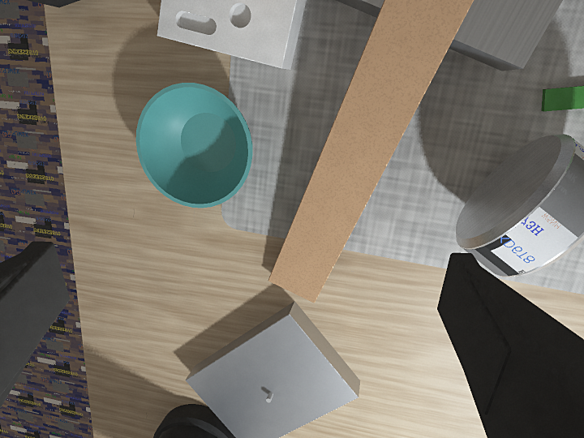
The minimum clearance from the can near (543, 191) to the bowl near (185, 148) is 142 mm.
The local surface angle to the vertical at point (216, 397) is 90 deg.
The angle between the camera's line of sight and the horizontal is 69 deg.
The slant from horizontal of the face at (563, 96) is 0 deg.
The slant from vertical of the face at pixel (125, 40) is 90 deg.
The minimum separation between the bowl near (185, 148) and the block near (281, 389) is 102 mm.
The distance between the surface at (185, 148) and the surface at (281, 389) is 213 mm.
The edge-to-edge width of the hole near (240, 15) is 15 mm.
